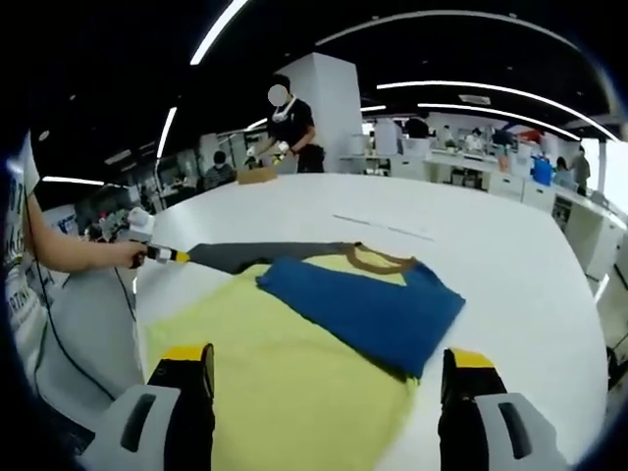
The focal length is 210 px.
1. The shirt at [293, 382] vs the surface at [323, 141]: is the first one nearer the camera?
yes
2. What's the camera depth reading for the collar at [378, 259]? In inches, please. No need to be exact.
15 in, roughly.
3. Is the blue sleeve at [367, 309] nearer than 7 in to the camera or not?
no
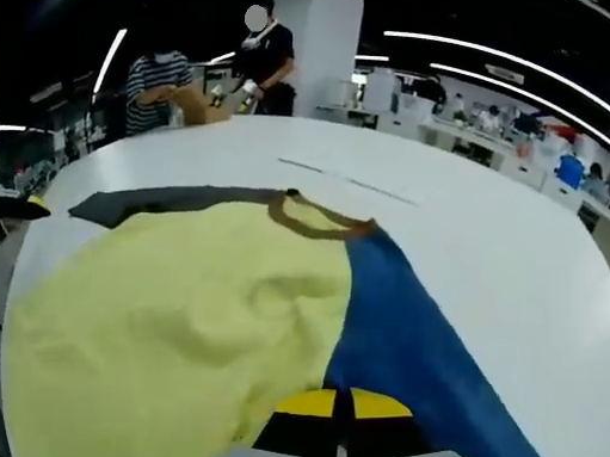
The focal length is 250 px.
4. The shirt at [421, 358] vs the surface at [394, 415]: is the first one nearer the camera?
no
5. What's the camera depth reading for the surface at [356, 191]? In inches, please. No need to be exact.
15 in, roughly.
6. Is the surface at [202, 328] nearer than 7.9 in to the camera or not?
yes
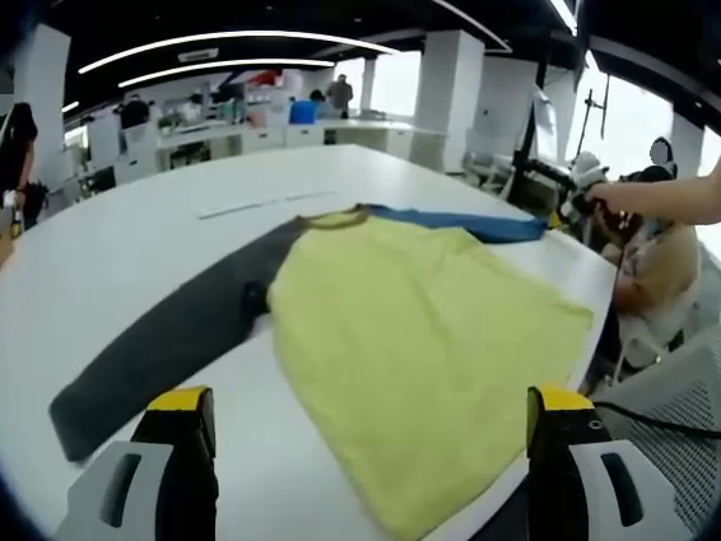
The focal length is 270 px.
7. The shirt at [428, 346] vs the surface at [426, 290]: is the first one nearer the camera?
yes
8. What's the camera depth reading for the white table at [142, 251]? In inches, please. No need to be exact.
13 in, roughly.
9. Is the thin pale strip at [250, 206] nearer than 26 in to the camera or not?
yes
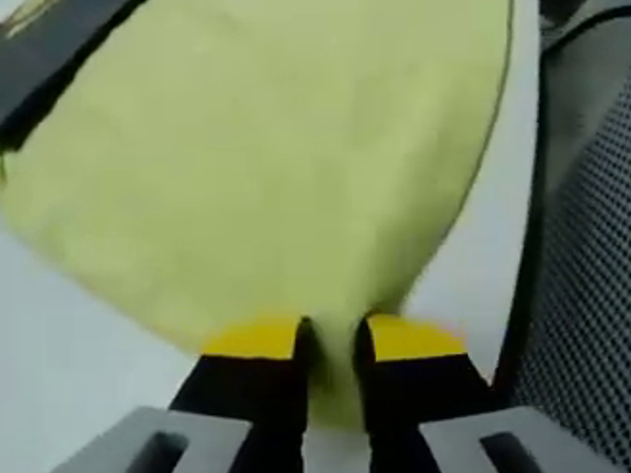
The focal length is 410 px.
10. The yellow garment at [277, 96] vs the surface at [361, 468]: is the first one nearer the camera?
no
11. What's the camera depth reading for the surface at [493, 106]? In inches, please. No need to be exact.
6 in, roughly.
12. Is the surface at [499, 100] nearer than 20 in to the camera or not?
yes
